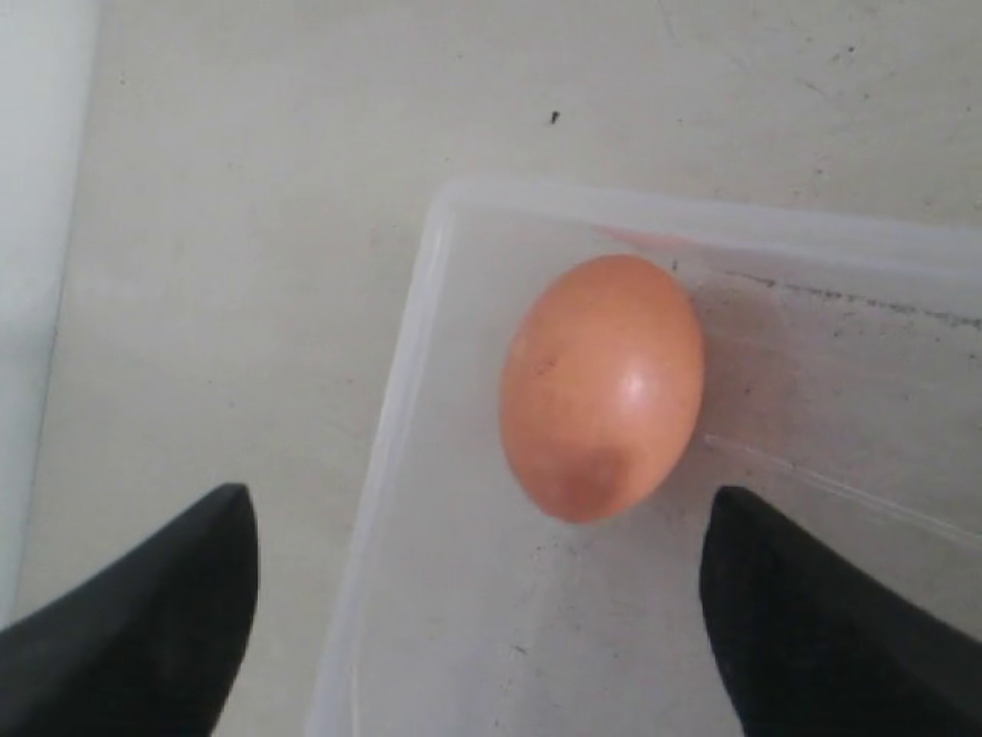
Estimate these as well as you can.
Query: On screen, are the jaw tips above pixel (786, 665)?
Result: yes
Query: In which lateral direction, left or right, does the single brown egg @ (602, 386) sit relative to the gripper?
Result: right
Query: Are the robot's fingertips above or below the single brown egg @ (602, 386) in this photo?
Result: below
